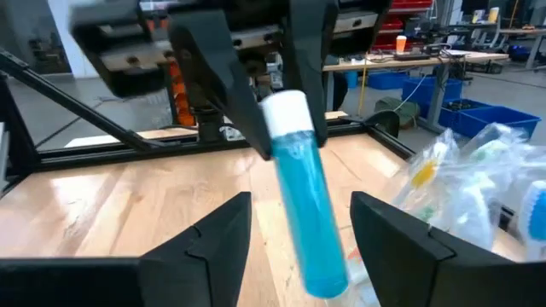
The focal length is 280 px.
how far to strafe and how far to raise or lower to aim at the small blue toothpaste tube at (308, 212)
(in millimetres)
Right 3 mm / down 7 mm.
